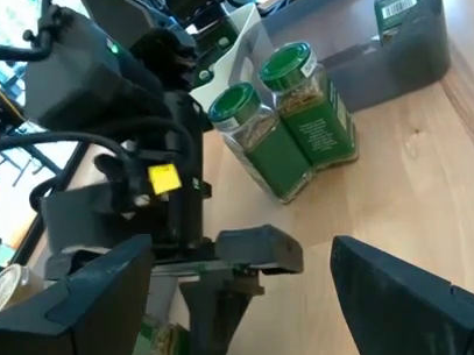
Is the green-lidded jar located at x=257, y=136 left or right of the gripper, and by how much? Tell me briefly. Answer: Just about 1.4 inches right.
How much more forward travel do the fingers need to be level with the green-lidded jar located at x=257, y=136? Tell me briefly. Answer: Something like 8.0 inches.
